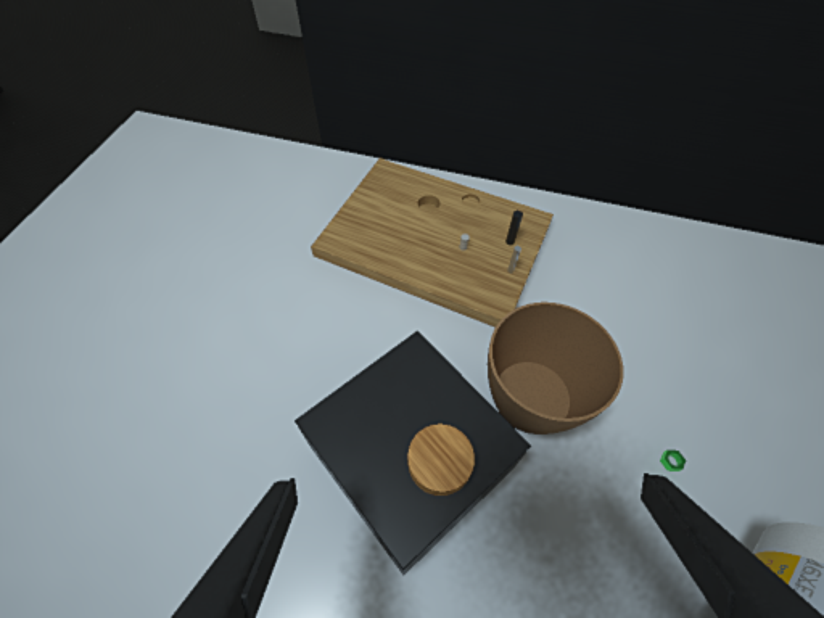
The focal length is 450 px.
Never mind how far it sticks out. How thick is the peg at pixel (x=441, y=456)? ~2.7 centimetres.
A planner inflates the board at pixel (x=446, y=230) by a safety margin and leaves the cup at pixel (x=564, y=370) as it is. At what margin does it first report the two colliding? ~1.9 centimetres.
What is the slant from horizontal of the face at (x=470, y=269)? ~0°.
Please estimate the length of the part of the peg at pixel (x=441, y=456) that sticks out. ~0.9 centimetres.
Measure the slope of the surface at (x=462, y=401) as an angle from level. ~0°.
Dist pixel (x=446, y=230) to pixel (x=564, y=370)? ~12.0 centimetres.
